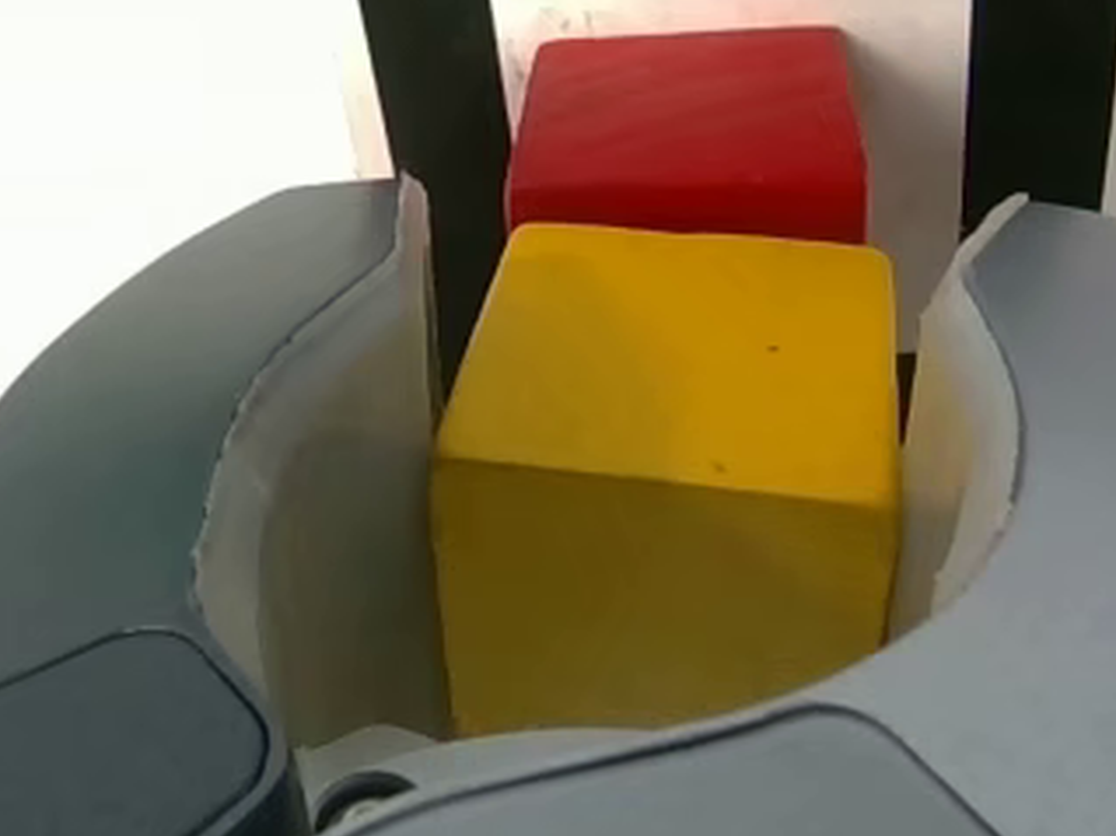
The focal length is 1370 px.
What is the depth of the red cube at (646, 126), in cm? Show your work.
Physical size ≈ 4.0 cm
Edge pixels: (518, 121), (861, 136)
Size in the image = sqrt((861 - 518)^2 + (136 - 121)^2) = 343 px
Depth = focal length * physical size / size in the image = 1370 * 4.0 / 343 = 16.0 cm
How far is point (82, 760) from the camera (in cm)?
6.9
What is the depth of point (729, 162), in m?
0.153
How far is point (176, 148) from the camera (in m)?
0.206
